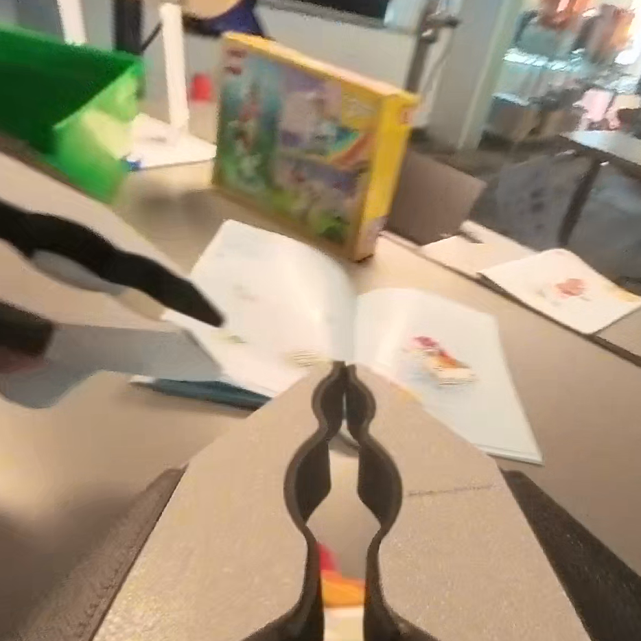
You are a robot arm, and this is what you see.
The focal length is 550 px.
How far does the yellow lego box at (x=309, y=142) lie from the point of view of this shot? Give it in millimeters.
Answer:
536 mm from the camera.
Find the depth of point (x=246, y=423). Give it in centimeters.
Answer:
Approximately 10.8 cm.
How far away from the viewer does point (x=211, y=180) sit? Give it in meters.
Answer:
Roughly 0.627 m.
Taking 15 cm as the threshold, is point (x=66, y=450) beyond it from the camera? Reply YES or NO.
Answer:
YES
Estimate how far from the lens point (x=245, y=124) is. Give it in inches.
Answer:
Roughly 22.8 in from the viewpoint.
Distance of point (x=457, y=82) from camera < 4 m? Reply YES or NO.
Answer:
NO
